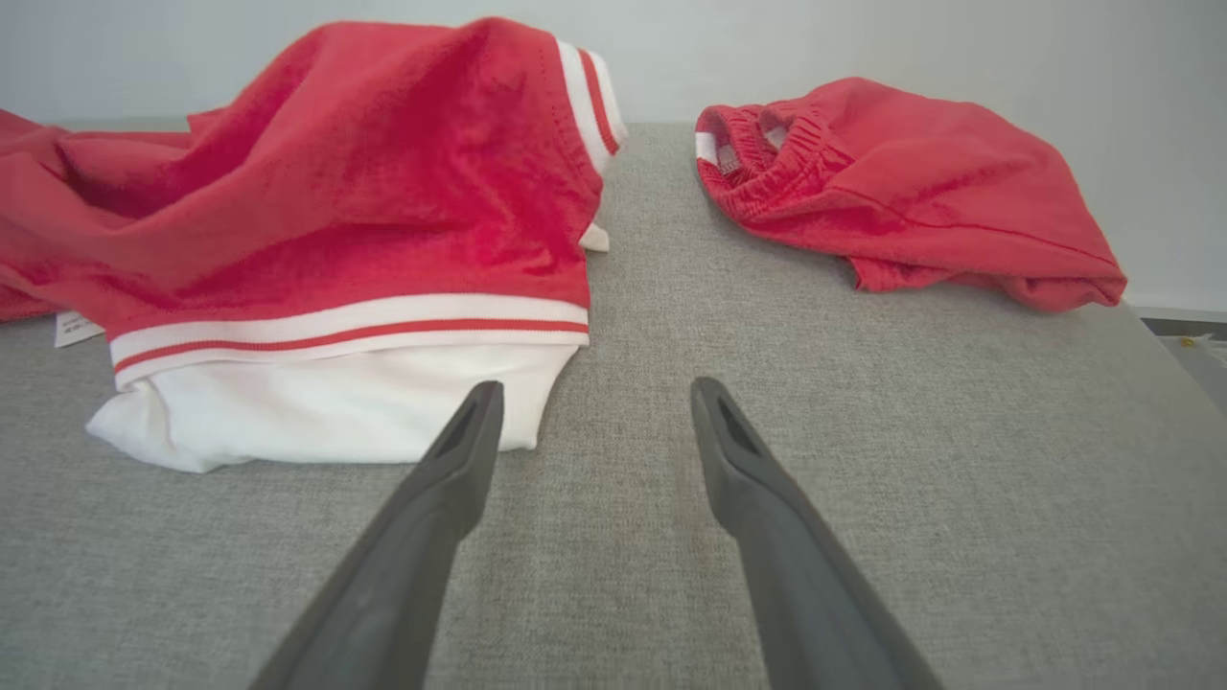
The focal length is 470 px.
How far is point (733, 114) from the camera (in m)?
0.252
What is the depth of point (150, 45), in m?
0.426
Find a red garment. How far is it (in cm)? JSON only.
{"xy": [870, 173], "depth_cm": 19.5}
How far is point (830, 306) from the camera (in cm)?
20.5
